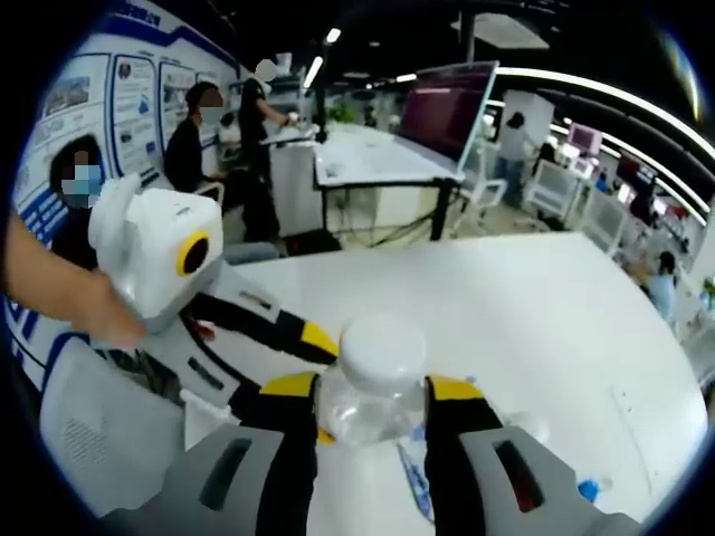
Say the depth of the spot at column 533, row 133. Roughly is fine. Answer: roughly 133 inches
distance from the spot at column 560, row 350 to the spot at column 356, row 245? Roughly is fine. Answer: roughly 64 inches
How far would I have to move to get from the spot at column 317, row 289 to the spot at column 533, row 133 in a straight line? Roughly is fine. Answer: roughly 214 inches
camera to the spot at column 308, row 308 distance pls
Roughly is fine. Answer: roughly 13 inches
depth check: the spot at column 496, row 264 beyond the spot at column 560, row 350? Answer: yes
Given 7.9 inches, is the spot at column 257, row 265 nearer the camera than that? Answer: no
